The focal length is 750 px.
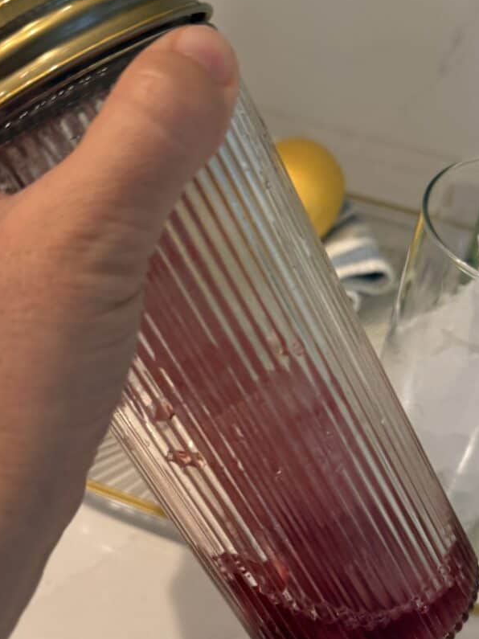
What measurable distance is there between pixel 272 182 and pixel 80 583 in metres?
0.21

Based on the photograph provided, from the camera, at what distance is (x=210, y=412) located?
227 millimetres

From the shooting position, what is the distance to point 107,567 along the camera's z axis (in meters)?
0.34

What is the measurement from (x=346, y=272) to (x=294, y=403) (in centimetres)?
19

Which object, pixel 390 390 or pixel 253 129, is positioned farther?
pixel 390 390

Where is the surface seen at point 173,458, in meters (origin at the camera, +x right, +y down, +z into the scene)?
(-0.02, 0.05, 0.24)

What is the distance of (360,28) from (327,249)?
0.12 meters

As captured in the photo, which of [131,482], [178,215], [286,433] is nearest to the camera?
[178,215]

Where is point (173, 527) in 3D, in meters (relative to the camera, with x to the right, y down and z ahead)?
(-0.03, 0.10, 0.35)

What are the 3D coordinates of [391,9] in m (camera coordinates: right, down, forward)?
(0.08, -0.17, 0.40)

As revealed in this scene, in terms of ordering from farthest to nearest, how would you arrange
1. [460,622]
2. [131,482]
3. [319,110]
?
[319,110]
[131,482]
[460,622]

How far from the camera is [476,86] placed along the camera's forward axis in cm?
41

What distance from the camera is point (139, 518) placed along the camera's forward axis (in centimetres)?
35

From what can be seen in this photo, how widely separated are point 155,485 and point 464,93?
29 centimetres

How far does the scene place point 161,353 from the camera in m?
0.22

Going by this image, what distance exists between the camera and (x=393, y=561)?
269mm

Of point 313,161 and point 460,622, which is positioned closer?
point 460,622

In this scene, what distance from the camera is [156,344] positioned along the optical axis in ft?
0.70

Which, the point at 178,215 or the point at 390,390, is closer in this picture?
the point at 178,215

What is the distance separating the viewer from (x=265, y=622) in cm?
28

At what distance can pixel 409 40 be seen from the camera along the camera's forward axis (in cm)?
40
